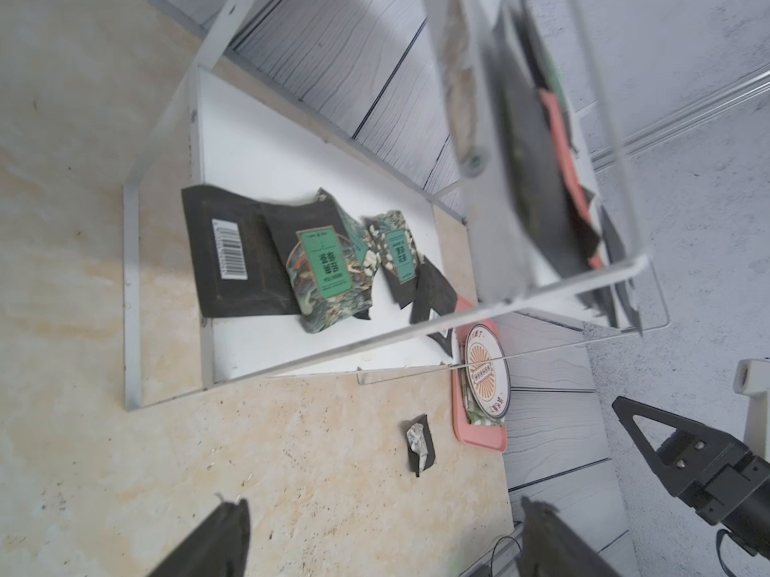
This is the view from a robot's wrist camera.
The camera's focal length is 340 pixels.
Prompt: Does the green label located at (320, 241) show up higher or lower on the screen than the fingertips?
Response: higher

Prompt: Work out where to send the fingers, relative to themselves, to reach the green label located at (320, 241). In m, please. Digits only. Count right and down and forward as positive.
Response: [-0.039, -0.018, +0.193]

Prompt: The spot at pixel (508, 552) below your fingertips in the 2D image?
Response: yes

